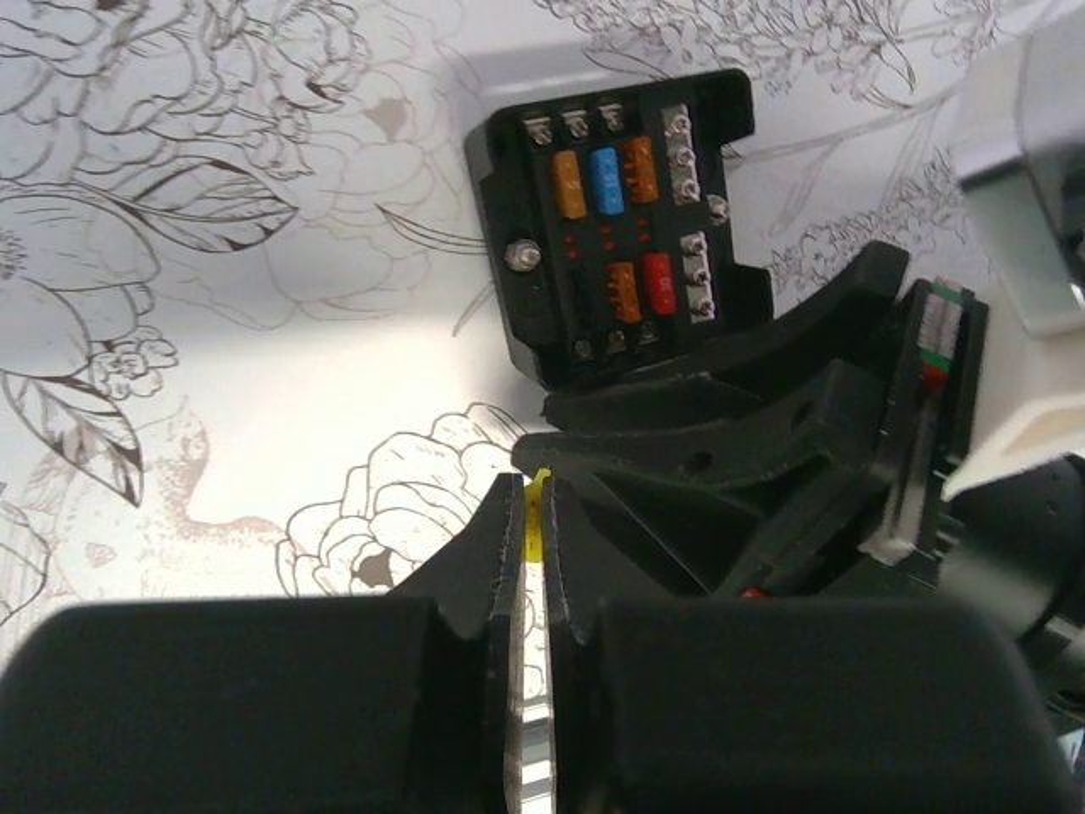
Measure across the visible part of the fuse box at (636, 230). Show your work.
Real size ≈ 8.2 cm
Endpoints: (490, 257), (730, 213)
Size in the image = √((730 − 490)² + (257 − 213)²) = 244 px
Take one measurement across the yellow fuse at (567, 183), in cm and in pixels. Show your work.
Real size ≈ 1.9 cm
Endpoints: (561, 151), (574, 217)
Size in the image = √((574 − 561)² + (217 − 151)²) = 67 px
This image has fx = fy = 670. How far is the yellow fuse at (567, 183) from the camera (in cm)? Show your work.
Depth = focal length × real size ÷ size in the image = 670 × 1.9 ÷ 67 = 19.0 cm
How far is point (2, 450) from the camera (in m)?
0.20
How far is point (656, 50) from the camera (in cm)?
22.8
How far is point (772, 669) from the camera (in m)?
0.03
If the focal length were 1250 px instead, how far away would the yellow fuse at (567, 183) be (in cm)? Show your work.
Depth = focal length × real size ÷ size in the image = 1250 × 1.9 ÷ 67 = 35.4 cm
